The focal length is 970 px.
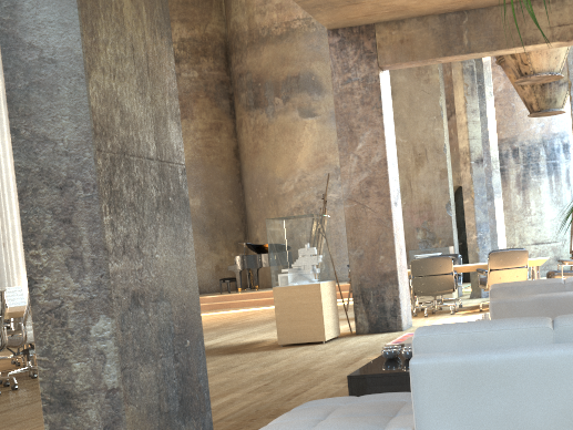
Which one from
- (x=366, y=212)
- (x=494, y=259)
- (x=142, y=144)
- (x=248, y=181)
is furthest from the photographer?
(x=248, y=181)

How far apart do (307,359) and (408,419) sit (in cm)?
629

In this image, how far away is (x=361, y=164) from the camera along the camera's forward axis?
12353mm

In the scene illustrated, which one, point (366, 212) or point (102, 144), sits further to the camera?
point (366, 212)

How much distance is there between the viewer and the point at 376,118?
485 inches

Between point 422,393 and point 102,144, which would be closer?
point 422,393

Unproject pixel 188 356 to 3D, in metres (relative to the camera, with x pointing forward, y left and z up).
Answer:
(5.64, 0.56, -0.82)

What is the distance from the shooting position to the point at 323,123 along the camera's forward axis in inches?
1041

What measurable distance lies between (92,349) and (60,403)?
0.33 meters

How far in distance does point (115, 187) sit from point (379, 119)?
300 inches

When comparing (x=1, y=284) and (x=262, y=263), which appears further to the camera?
(x=262, y=263)

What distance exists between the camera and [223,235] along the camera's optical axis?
2823 cm

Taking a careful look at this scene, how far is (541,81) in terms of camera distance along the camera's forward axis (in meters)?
16.5

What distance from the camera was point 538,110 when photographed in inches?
813

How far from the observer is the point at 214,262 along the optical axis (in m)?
28.0

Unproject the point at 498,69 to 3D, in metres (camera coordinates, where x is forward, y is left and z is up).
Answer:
(25.10, -5.44, 3.73)

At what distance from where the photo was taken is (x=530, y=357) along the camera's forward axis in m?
3.32

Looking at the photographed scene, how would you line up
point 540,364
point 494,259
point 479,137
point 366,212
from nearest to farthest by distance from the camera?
point 540,364 → point 366,212 → point 494,259 → point 479,137

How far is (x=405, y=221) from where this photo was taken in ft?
62.9

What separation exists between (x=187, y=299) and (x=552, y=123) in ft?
67.8

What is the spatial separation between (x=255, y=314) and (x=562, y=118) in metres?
10.1

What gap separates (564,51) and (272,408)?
440 inches

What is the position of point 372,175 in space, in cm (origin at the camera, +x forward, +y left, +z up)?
(1231, -109, 49)
